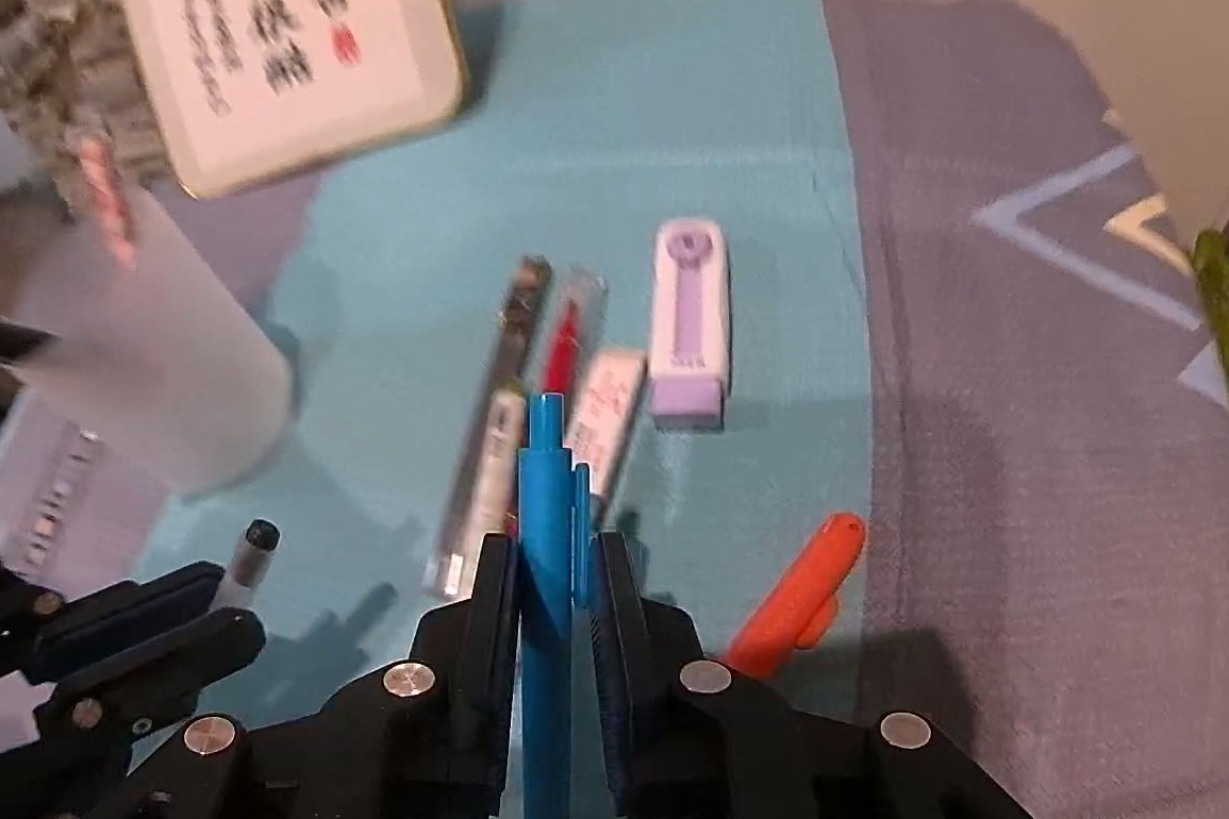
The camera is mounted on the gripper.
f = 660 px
Prompt: how wide would u say the white eraser @ (x=690, y=258) is
No need to be exact. Say it as you would aloud.
Response: one inch

Prompt: Which of the white eraser @ (x=690, y=258) and the blue pen @ (x=547, y=474) is at the greater distance from the camera?
Response: the white eraser

